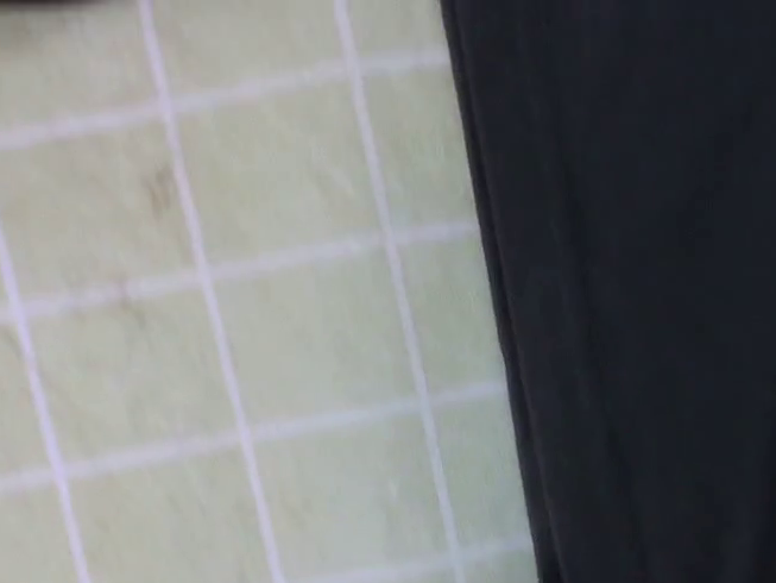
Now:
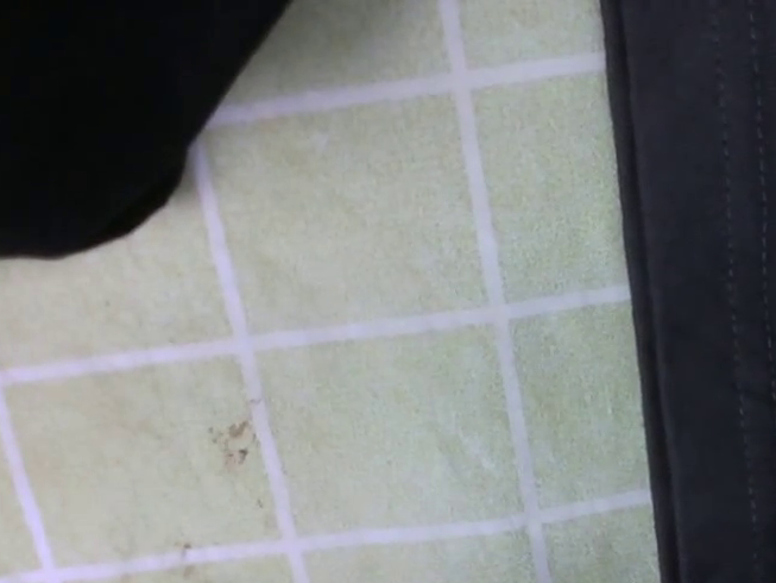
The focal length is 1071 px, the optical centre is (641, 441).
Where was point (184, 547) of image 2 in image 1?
[122, 280]
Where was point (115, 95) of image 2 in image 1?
out of view
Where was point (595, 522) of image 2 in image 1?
[446, 240]
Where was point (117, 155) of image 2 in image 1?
out of view
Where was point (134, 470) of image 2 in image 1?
[84, 214]
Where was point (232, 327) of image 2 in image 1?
[161, 94]
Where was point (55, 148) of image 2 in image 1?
out of view
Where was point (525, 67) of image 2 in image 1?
out of view
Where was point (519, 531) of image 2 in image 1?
[387, 249]
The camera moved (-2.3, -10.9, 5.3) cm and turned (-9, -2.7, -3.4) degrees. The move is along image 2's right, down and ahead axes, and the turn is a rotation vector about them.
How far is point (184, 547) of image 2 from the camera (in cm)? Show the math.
Match in image 1: (122, 280)
Lens distortion: small
Without the rotation = (122, 280) rotated by (9, 2.7, 3.4) degrees = (180, 78)
Parallax in y = 78 - 547 = -469 px
Pixels from centre = 78 - 441 = -363 px
Depth = (focal length * move down - pixels from centre * move ahead) / parallax = (1071 * (-10.9) - (-363) * 5.3) / (-469) = (-11673.9 - (-1923.9)) / (-469) = -9750 / (-469) = 20.8 cm
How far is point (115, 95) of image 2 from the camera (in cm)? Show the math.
Match in image 1: out of view, so can't triangulate
Estimated depth ≈ 14.0 cm
